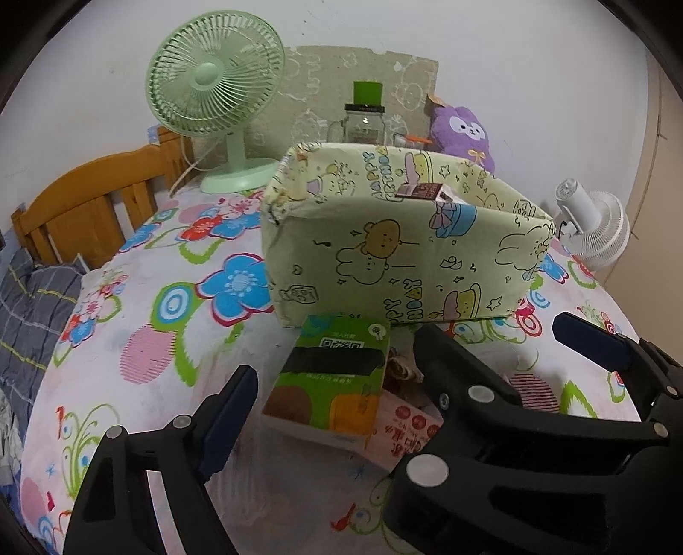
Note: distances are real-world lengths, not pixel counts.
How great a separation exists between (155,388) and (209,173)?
44.0cm

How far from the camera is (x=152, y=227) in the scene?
0.305 metres

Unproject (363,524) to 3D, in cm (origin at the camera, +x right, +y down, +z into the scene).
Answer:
(1.0, 11.2, 9.4)

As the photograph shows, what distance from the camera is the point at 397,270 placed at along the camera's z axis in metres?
0.147

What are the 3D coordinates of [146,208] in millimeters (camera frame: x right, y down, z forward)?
(-507, -230, 505)

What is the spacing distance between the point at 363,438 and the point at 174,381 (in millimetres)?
131

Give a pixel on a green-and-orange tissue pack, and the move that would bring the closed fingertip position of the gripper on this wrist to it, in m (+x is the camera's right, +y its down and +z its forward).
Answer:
[333, 380], offset (-0.005, 0.004, -0.011)

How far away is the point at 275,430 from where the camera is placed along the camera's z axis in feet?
0.427

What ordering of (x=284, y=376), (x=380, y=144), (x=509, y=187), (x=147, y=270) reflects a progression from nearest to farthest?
(x=284, y=376)
(x=509, y=187)
(x=147, y=270)
(x=380, y=144)

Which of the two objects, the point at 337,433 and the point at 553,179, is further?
the point at 553,179

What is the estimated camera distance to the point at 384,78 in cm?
41.6

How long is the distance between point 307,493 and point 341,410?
53 millimetres

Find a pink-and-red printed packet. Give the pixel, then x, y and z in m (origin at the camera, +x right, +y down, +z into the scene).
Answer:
(406, 431), at (0.033, 0.071, 0.124)

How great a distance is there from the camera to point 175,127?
0.889 ft

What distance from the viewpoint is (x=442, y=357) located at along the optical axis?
0.266ft

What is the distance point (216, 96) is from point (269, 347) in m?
0.343

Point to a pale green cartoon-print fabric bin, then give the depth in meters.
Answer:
(397, 252), 0.138 meters

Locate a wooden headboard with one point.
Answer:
[94, 201]

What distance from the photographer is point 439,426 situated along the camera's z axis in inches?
4.99

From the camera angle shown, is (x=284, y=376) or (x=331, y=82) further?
(x=331, y=82)

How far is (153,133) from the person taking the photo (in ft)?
1.316
